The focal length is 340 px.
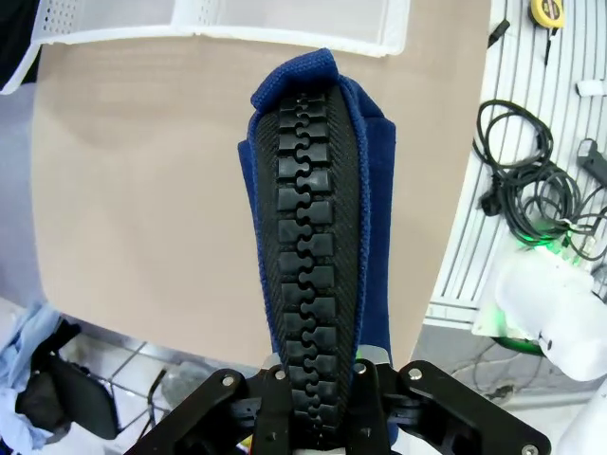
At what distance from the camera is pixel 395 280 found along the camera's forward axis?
413 millimetres

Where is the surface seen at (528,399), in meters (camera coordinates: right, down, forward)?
(1.297, 0.967, 1.532)

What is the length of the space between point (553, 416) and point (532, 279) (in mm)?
1996

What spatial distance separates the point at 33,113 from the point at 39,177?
9.9cm

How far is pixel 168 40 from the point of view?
1.121ft

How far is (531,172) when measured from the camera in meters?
0.474

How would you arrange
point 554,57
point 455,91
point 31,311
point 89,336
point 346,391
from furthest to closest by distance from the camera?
point 89,336, point 31,311, point 554,57, point 455,91, point 346,391

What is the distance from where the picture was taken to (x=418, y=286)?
41.3 centimetres

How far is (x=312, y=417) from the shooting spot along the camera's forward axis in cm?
8.2

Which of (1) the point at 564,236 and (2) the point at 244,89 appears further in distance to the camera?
(1) the point at 564,236

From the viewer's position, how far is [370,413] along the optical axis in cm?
8.3

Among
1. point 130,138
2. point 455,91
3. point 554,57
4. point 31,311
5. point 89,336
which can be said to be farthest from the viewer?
point 89,336

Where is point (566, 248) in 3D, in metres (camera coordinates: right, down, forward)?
(0.432, 0.026, 0.453)

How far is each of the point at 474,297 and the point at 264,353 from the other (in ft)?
1.252

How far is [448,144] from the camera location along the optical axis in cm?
36.1

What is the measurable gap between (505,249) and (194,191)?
19.57 inches

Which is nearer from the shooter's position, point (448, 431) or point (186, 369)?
point (448, 431)

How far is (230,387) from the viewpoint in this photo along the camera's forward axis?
9.8cm

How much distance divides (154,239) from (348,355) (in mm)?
396

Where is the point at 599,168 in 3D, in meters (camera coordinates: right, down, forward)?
(0.512, -0.113, 0.432)

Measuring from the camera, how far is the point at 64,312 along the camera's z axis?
46.7 centimetres

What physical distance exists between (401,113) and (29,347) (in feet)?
5.426

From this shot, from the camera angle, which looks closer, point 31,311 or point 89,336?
point 31,311
